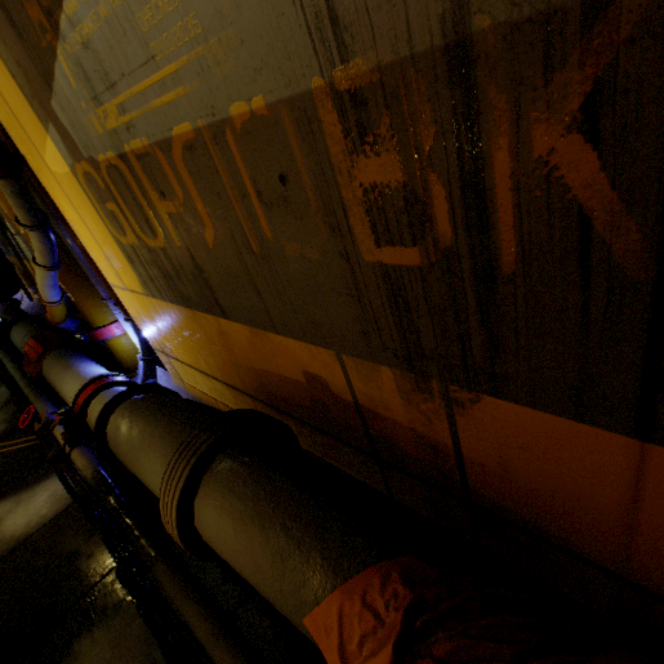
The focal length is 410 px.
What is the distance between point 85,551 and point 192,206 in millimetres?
4047

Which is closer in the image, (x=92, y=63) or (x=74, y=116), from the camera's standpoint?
(x=92, y=63)

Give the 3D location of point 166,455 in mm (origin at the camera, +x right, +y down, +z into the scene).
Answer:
(-1087, 824, 2724)

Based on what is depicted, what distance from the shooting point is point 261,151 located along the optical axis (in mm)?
2045

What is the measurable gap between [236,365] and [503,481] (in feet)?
8.96

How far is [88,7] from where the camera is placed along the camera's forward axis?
234 centimetres

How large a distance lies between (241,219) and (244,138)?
53cm

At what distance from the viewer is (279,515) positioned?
6.70ft

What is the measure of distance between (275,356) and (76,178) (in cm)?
270

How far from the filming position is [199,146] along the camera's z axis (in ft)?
7.81

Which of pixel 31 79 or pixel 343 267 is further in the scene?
pixel 31 79

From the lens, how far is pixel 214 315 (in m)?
3.73

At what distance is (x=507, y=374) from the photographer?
5.78 feet

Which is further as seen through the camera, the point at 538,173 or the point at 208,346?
the point at 208,346

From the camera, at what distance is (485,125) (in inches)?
49.9

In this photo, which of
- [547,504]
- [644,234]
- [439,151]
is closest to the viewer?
[644,234]

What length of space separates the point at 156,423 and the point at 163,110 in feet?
6.77

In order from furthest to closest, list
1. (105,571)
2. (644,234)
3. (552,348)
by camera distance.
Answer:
(105,571) → (552,348) → (644,234)

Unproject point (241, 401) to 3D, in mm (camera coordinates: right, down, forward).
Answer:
(-1032, 811, 4732)

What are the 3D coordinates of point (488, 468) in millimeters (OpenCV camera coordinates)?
(871, 769, 2245)

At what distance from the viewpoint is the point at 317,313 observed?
99.8 inches

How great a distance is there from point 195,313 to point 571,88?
11.8 ft

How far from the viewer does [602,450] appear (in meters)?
1.64
